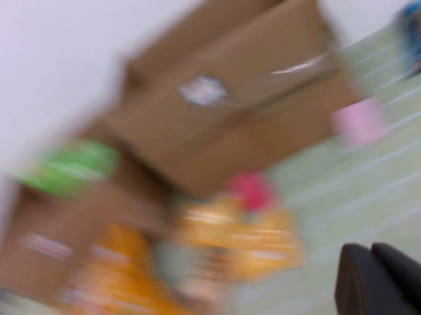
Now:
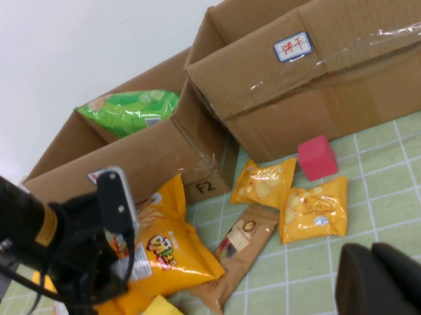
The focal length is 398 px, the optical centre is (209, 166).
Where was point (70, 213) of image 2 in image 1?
moved
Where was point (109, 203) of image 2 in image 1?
moved
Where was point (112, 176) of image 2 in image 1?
moved
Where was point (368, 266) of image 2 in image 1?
on the gripper
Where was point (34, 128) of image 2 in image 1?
out of view
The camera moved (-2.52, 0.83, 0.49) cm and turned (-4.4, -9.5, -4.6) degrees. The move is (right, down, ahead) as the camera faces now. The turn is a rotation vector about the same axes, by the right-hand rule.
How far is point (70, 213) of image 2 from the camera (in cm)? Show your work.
Match in image 1: it moved, so can't triangulate
Depth by eye ≈ 40.3 cm
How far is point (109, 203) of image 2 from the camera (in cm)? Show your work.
Match in image 1: it moved, so can't triangulate
Depth by eye ≈ 39.2 cm
